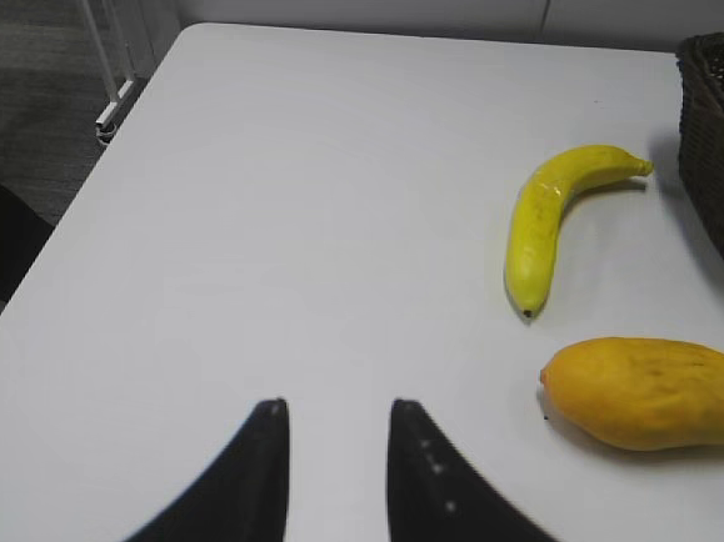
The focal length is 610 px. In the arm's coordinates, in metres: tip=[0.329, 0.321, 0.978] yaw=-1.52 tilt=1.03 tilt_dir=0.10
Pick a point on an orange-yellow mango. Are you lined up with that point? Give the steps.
Orange-yellow mango: at (637, 389)
Where the gripper would land if lowered straight down: below the image
Offset right in the image: about 0.134 m
Offset up in the image: about 0.094 m
Image right, in the arm's axes = (cos(yaw), sin(yaw)) = (cos(-1.52), sin(-1.52)) = (0.051, -0.999)
Image up, in the arm's axes = (-sin(yaw), cos(yaw)) = (0.999, 0.051)
Move = offset right * image right + offset up * image up = 0.134 * (0.051, -0.999) + 0.094 * (0.999, 0.051) = (0.101, -0.129) m
Goal = tip + move = (0.329, 0.321) + (0.101, -0.129) = (0.430, 0.192) m
Distance to move = sqrt(0.101^2 + (-0.129)^2) = 0.164 m
Lined up (within 0.02 m)? 0.164 >= 0.02, so no
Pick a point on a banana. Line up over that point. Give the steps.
Banana: at (548, 217)
Where the gripper would land if lowered straight down: below the image
Offset right in the image: about 0.126 m
Offset up in the image: about 0.231 m
Image right, in the arm's axes = (cos(yaw), sin(yaw)) = (cos(-1.52), sin(-1.52)) = (0.051, -0.999)
Image up, in the arm's axes = (-sin(yaw), cos(yaw)) = (0.999, 0.051)
Move = offset right * image right + offset up * image up = 0.126 * (0.051, -0.999) + 0.231 * (0.999, 0.051) = (0.237, -0.114) m
Goal = tip + move = (0.329, 0.321) + (0.237, -0.114) = (0.566, 0.207) m
Distance to move = sqrt(0.237^2 + (-0.114)^2) = 0.263 m
Lined up before the move (within 0.02 m)? 0.263 >= 0.02, so no
